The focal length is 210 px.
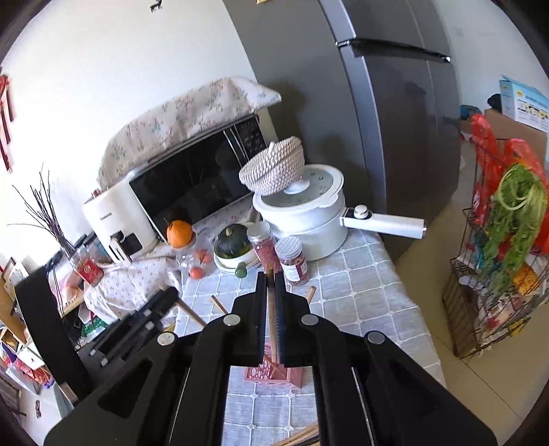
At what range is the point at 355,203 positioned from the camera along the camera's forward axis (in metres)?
0.712

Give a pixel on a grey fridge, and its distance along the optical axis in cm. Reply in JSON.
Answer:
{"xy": [395, 119], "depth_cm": 45.3}

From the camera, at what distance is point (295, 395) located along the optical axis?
304 millimetres

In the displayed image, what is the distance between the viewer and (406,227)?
1.315ft

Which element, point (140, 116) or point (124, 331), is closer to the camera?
point (124, 331)

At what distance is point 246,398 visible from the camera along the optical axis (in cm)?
32.0

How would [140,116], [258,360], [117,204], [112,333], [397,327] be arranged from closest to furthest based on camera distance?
[258,360] < [112,333] < [397,327] < [140,116] < [117,204]

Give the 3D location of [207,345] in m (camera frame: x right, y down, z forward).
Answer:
(-0.022, 0.041, 0.063)

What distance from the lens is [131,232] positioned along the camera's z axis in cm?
65.0

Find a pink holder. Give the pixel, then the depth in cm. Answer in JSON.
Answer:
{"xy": [260, 373], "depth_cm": 28.8}

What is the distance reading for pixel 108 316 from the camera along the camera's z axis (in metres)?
0.648

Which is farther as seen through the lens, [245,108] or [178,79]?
[178,79]

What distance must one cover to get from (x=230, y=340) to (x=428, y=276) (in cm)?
91.3

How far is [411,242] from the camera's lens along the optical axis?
0.806 metres

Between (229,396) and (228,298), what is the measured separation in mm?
275

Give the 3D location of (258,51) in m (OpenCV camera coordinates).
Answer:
(-0.052, -0.728, 0.652)

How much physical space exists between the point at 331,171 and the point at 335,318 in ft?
1.201

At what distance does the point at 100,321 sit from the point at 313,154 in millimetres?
1210

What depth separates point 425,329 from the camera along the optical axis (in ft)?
0.993

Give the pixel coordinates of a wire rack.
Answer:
(462, 312)
